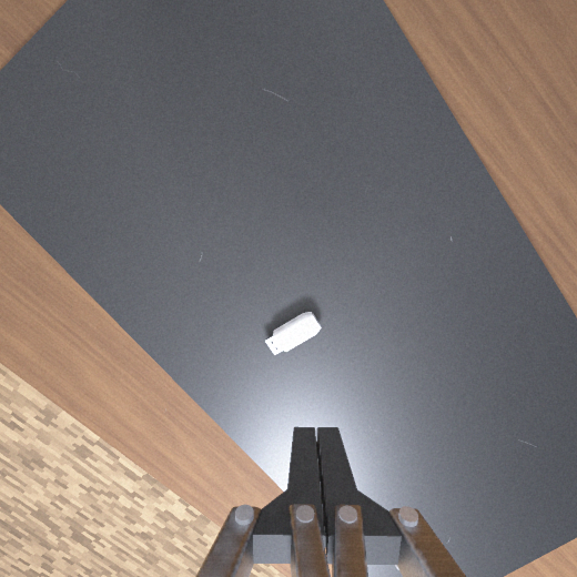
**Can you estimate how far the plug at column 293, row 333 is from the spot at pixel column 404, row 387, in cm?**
10.5

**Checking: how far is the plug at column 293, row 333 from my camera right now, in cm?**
27.1

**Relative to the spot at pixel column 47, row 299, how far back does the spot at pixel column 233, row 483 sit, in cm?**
4.9

